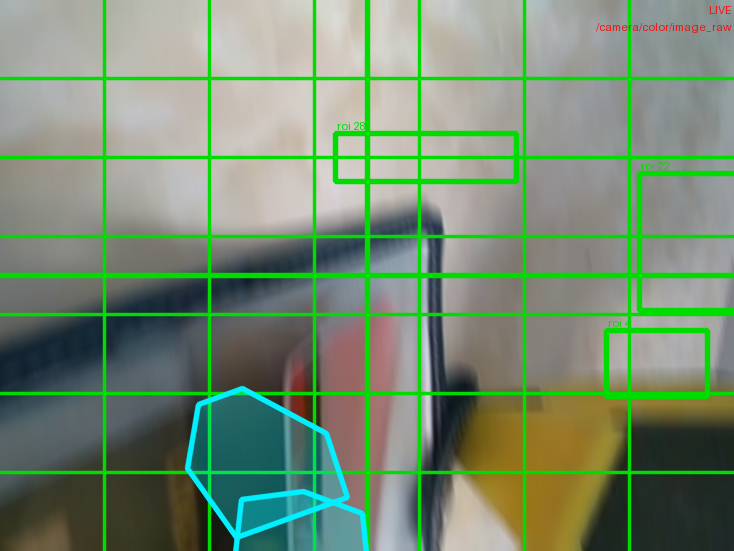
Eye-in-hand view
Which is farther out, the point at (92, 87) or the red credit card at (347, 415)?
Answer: the red credit card at (347, 415)
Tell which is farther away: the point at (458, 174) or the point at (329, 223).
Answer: the point at (458, 174)
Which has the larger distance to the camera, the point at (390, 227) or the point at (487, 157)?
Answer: the point at (487, 157)
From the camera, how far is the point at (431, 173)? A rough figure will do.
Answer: 15 cm
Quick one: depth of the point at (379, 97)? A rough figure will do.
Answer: 13 cm
